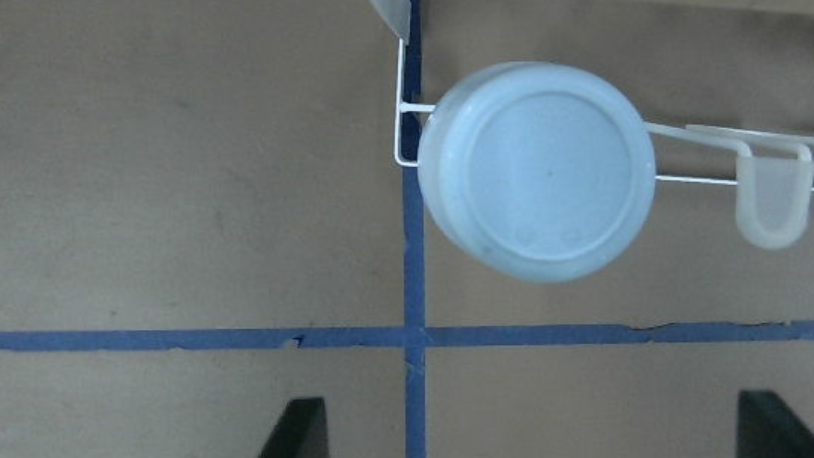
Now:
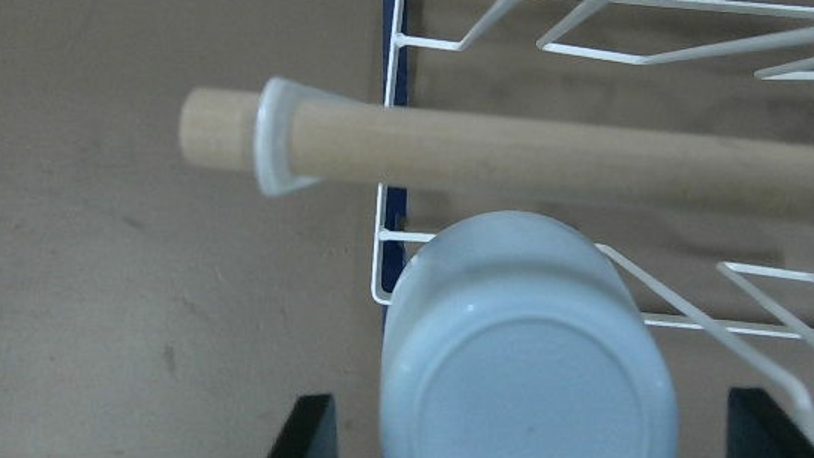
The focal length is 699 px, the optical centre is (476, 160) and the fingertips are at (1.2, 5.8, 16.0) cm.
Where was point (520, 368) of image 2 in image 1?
[543, 129]
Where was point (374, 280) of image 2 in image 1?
[396, 146]
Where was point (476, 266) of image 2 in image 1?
[505, 69]
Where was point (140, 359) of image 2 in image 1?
[192, 222]
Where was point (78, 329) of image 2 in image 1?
[137, 198]
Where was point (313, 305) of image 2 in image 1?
[342, 171]
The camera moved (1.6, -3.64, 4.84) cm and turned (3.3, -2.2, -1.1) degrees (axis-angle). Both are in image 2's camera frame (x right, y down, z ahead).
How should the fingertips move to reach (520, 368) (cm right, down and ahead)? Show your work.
Match in image 1: (543, 129)
Lens distortion: small
Without the rotation = (543, 129) rotated by (-3.3, 2.2, 1.1) degrees = (570, 171)
Shift in y = 171 - 368 = -197 px
Pixels from centre = 171 - 160 = 11 px
Depth = (focal length · move down - pixels from centre · move ahead) / shift = (699 · (-3.64) - 11 · 4.84) / (-197) = (-2544.36 - 53.24) / (-197) = -2597.6 / (-197) = 13.2 cm
Right of the camera = (x - centre x) · depth / focal length = (520 - 476) · 13.2 / 699 = 0.8 cm
Down from the camera = (y - centre y) · depth / focal length = (368 - 160) · 13.2 / 699 = 3.9 cm
From the fingertips = (right, down, depth) - fingertips = (0.8, 3.9, 13.2) - (1.2, 5.8, 16.0) = (-0.4, -1.9, -2.8) cm
Between the fingers? no
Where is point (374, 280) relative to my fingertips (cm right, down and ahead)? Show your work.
Match in image 1: (396, 146)
Lens distortion: small
Without the rotation = (396, 146) rotated by (-3.3, 2.2, 1.1) degrees = (423, 185)
Shift in y = 185 - 280 = -95 px
Pixels from centre = 185 - 160 = 25 px
Depth = (focal length · move down - pixels from centre · move ahead) / shift = (699 · (-3.64) - 25 · 4.84) / (-95) = (-2544.36 - 121) / (-95) = -2665.36 / (-95) = 28.1 cm
Right of the camera = (x - centre x) · depth / focal length = (374 - 476) · 28.1 / 699 = -4.1 cm
Down from the camera = (y - centre y) · depth / focal length = (280 - 160) · 28.1 / 699 = 4.8 cm
From the fingertips = (right, down, depth) - fingertips = (-4.1, 4.8, 28.1) - (1.2, 5.8, 16.0) = (-5.3, -1.0, 12.1) cm
Between the fingers? no
